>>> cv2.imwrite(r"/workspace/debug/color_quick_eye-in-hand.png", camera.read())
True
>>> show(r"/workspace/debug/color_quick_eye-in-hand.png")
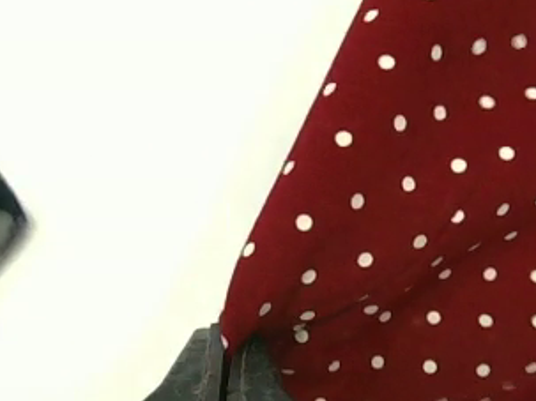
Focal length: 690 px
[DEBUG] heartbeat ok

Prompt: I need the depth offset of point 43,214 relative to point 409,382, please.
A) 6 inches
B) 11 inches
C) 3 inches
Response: B

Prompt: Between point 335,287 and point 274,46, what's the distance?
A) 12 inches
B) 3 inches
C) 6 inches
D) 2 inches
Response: A

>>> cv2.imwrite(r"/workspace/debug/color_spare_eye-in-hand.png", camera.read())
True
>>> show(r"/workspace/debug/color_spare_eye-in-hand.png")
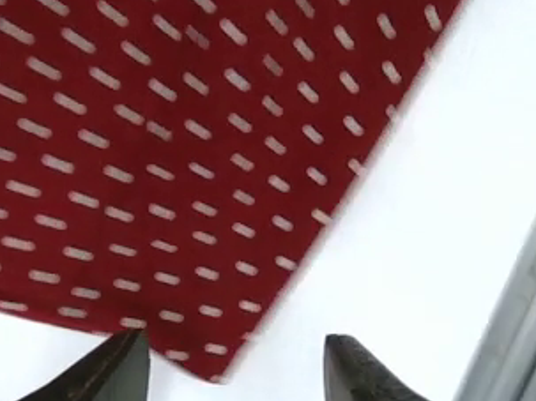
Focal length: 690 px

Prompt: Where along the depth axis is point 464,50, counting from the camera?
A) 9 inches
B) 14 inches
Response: A

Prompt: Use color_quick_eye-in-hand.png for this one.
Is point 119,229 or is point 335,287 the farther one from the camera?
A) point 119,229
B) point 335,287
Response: A

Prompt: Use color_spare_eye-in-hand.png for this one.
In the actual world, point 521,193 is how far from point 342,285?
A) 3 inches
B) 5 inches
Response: A

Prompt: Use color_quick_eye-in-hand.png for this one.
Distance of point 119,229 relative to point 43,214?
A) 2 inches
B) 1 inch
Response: A

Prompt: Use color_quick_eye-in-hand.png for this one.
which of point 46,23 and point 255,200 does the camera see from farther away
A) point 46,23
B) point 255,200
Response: A

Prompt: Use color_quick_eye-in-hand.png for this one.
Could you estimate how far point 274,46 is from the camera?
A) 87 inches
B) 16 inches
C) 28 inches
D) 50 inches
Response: B

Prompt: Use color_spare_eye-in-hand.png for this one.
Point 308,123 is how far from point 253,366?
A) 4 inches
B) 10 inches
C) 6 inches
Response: A

